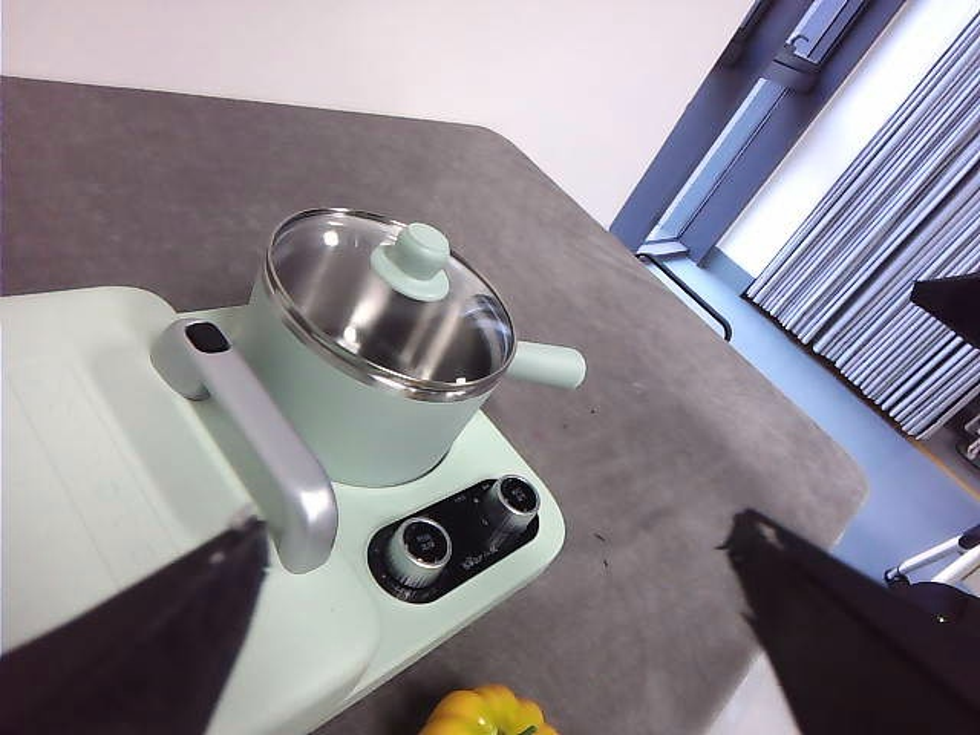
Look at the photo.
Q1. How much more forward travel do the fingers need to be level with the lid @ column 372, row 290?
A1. 28.3 cm

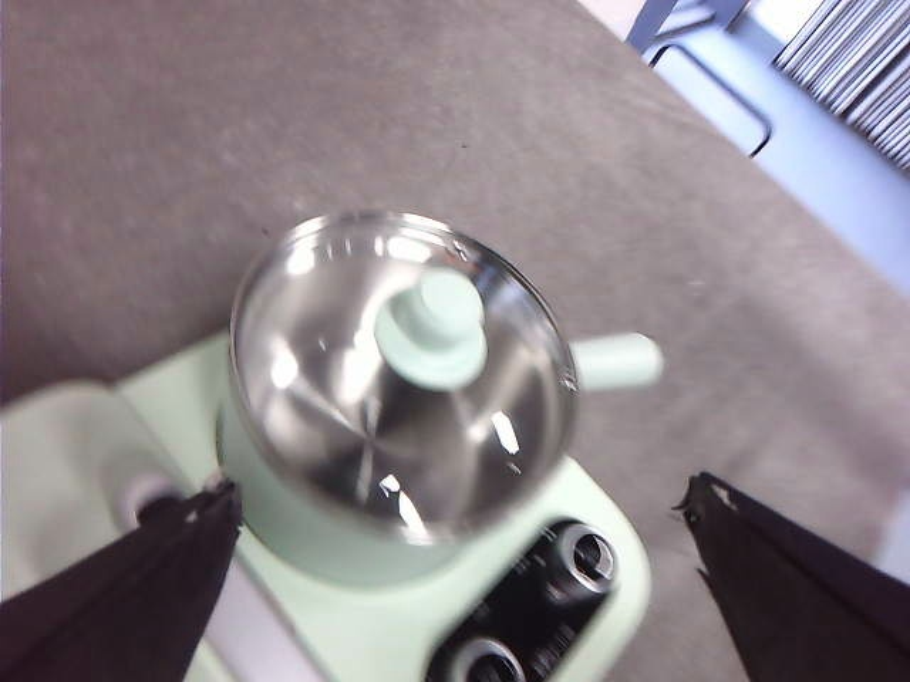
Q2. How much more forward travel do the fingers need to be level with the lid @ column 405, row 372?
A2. 13.3 cm

